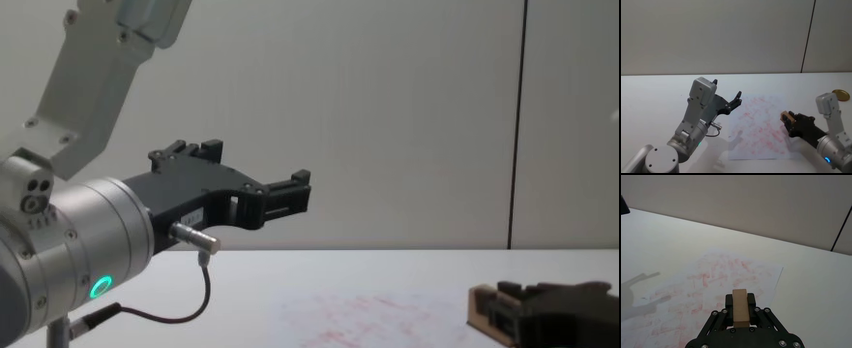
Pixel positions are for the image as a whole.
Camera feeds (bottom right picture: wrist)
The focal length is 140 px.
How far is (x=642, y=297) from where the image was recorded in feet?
0.84

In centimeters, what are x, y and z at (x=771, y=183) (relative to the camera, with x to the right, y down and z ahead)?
(9.9, -21.4, 38.4)

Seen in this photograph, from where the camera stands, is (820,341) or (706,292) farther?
(706,292)

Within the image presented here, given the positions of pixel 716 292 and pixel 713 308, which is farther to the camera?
pixel 716 292

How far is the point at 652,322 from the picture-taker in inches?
8.59

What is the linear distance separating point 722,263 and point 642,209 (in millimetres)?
600

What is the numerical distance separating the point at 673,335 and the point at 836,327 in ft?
0.82

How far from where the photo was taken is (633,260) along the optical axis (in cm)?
35.1

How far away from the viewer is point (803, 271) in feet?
1.08

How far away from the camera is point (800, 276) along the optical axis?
12.45 inches

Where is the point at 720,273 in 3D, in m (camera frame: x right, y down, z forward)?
(-0.033, 0.028, 0.318)

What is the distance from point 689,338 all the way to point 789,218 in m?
0.39

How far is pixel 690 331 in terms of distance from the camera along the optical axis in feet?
0.69

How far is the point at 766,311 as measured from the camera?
0.14 metres

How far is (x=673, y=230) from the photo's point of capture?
0.50 metres

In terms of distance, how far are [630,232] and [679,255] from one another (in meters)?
0.25

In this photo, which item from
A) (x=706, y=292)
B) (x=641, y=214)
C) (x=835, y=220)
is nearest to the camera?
(x=706, y=292)
